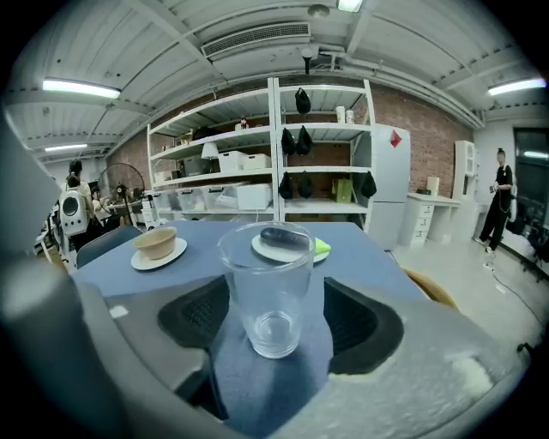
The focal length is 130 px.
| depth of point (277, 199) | 51.9 in. |
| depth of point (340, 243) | 11.5 in. |
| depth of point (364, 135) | 45.5 in. |
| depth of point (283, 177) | 48.4 in. |
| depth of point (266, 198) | 51.2 in. |
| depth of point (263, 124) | 65.1 in. |
